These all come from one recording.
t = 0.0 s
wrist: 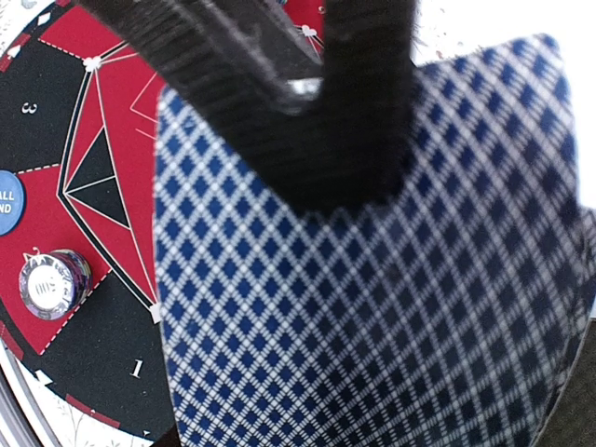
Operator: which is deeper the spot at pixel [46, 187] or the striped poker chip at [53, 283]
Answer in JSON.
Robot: {"result": "spot at pixel [46, 187]"}
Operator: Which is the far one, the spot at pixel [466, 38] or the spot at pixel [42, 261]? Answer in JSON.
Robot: {"result": "spot at pixel [466, 38]"}
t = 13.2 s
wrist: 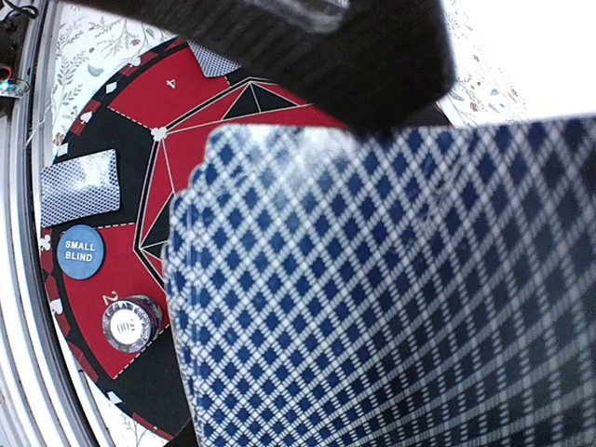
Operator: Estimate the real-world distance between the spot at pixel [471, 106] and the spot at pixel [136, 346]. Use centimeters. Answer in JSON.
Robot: {"result_cm": 48.7}
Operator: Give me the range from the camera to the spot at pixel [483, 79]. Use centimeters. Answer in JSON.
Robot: {"result_cm": 41.9}
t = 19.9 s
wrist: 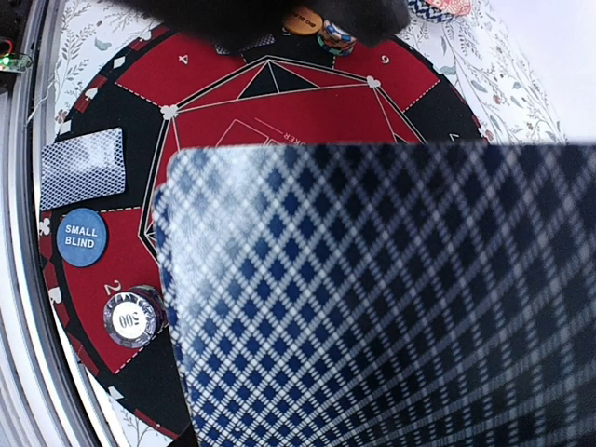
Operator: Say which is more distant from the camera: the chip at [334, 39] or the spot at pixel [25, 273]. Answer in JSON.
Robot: {"result": "chip at [334, 39]"}
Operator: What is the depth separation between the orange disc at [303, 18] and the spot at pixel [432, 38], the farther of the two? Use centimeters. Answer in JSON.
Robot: {"result_cm": 5.2}
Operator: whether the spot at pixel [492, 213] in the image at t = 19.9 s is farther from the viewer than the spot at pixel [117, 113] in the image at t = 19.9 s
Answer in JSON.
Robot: {"result": false}
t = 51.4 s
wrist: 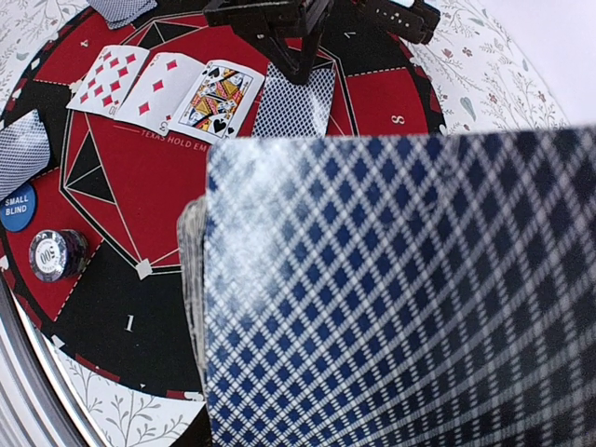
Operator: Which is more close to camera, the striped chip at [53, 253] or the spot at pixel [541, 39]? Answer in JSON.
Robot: {"result": "striped chip at [53, 253]"}
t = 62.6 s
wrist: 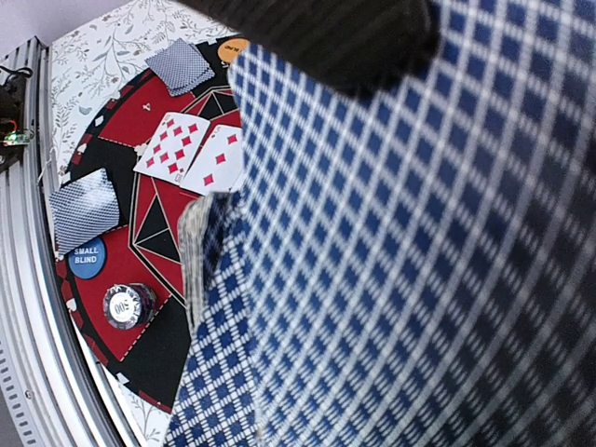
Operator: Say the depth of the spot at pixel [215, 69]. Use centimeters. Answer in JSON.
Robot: {"result_cm": 36.5}
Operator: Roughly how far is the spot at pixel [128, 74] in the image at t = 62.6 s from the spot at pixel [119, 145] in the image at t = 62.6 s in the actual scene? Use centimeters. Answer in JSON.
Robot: {"result_cm": 12.4}
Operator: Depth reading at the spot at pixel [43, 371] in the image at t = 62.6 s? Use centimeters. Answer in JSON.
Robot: {"result_cm": 24.0}
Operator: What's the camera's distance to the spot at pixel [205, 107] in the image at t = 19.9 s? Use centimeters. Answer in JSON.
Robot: {"result_cm": 26.4}
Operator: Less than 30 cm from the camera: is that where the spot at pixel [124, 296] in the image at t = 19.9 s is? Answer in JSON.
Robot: {"result": true}
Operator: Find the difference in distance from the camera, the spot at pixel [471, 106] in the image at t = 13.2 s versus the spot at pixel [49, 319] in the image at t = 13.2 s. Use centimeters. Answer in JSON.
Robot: {"result_cm": 17.1}
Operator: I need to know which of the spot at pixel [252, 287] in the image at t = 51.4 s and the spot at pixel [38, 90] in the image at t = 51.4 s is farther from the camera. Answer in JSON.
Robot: {"result": "spot at pixel [38, 90] in the image at t = 51.4 s"}
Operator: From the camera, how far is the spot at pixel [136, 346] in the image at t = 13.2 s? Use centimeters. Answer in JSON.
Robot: {"result_cm": 20.0}
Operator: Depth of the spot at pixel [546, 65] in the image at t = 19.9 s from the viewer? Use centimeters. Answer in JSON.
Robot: {"result_cm": 38.9}
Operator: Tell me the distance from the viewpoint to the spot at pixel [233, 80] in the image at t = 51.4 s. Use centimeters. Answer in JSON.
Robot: {"result_cm": 26.5}
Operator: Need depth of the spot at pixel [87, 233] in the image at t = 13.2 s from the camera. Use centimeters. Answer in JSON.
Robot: {"result_cm": 23.6}
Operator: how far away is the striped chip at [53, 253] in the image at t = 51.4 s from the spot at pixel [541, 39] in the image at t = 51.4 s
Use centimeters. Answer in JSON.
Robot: {"result_cm": 64.5}
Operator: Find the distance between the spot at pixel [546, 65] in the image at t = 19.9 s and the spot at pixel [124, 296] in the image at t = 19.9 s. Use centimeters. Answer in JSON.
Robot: {"result_cm": 66.7}
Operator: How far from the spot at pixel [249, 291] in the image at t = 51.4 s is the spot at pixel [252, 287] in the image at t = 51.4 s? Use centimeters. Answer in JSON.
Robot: {"result_cm": 0.1}
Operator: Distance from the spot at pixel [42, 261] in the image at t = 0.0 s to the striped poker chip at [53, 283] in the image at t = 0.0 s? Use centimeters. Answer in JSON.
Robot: {"result_cm": 1.5}
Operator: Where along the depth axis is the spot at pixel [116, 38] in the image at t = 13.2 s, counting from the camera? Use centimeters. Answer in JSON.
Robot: {"result_cm": 29.5}
